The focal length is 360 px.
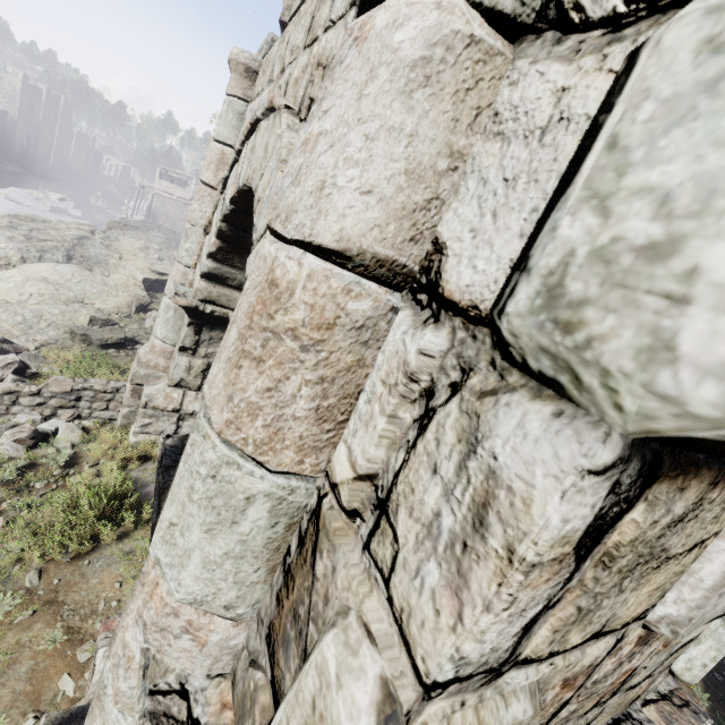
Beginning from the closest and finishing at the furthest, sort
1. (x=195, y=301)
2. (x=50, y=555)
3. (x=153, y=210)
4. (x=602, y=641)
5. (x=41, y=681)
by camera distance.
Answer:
(x=602, y=641), (x=41, y=681), (x=50, y=555), (x=195, y=301), (x=153, y=210)

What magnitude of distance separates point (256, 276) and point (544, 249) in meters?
0.80

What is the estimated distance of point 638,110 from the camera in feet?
1.70

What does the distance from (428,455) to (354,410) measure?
1.11ft

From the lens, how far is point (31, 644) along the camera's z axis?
314 cm

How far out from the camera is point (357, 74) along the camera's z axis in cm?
88

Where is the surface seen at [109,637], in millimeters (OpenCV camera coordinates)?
(-1944, 2109, 2783)

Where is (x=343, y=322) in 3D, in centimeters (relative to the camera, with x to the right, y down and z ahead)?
(-5, -11, 95)

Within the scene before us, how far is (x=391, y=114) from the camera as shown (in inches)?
33.8

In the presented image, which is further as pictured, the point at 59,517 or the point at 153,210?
the point at 153,210

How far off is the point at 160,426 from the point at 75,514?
1.91m

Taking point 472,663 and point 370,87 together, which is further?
point 370,87

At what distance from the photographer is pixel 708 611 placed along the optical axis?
3.72 feet

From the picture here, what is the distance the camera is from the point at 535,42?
31.3 inches

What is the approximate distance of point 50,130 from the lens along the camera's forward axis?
61500 millimetres

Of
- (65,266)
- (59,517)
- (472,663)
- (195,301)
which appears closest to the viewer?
(472,663)

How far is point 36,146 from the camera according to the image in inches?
2347

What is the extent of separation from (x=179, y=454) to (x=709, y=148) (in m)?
2.60

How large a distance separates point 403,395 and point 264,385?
16.0 inches

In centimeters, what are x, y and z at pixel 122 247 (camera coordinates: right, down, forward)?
(-1211, -581, 1833)

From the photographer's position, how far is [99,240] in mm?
17453

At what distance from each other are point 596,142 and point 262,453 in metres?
1.03

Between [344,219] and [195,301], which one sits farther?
[195,301]
